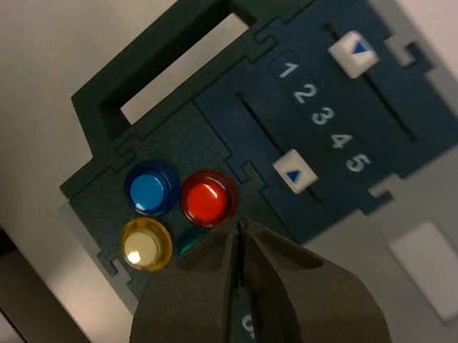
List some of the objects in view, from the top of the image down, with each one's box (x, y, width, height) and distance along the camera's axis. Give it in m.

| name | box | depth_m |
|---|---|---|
| blue push button | [124, 161, 56, 55] | 0.189 |
| red push button | [181, 170, 56, 58] | 0.183 |
| yellow push button | [120, 217, 53, 54] | 0.193 |

